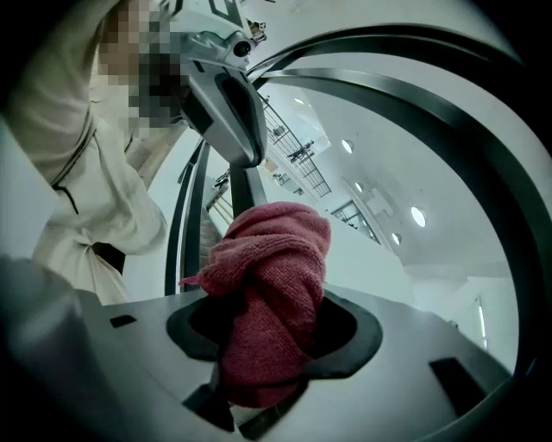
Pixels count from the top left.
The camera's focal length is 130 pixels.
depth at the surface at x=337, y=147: 5.45 metres
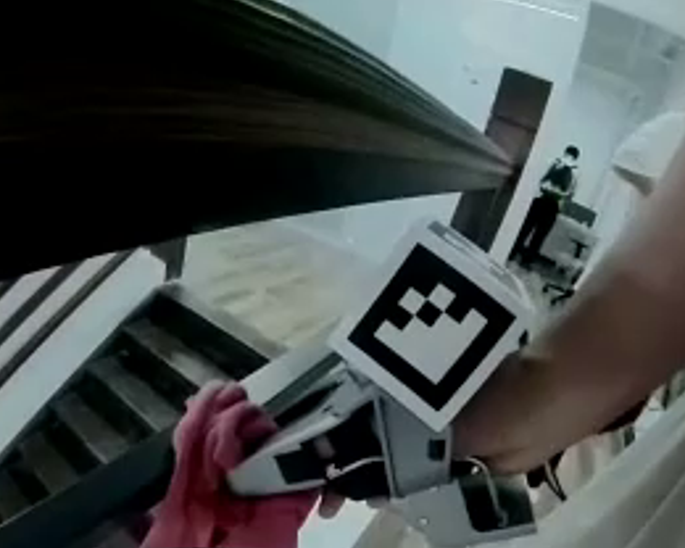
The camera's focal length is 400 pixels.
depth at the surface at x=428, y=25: 3.21 metres
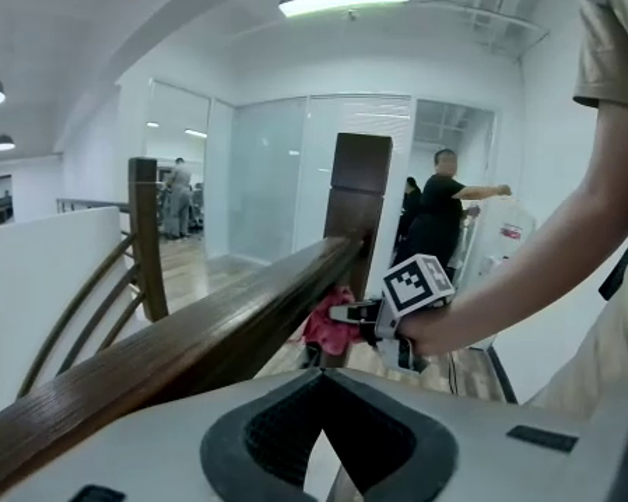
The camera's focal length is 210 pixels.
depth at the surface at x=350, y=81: 2.31 metres
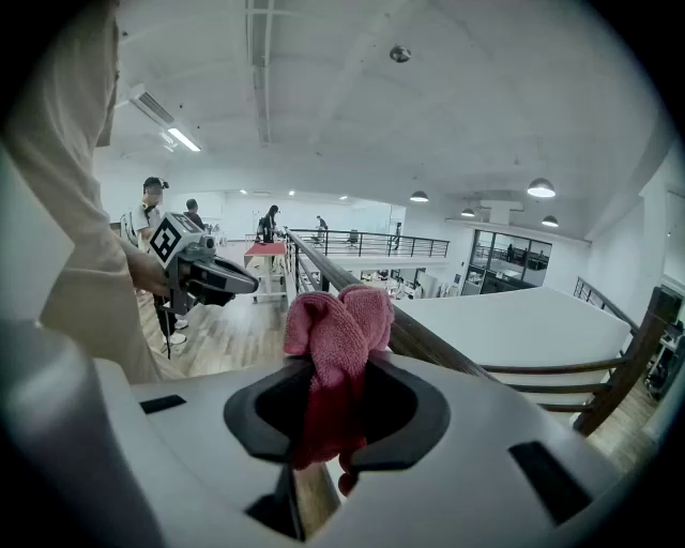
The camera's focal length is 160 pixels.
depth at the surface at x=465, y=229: 6.78 metres
